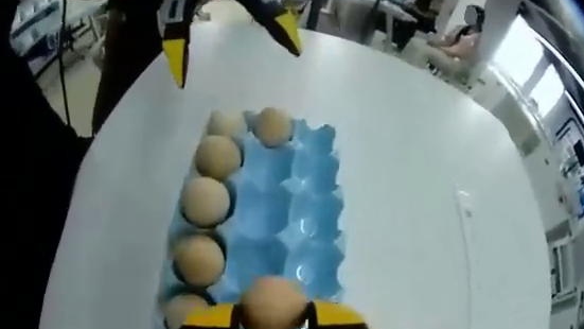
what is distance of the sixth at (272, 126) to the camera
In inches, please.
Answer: 8.7 inches
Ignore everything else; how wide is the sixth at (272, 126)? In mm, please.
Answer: 41 millimetres
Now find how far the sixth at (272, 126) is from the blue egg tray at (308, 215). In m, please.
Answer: 0.097 metres
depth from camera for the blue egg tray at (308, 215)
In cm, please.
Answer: 20.3 centimetres
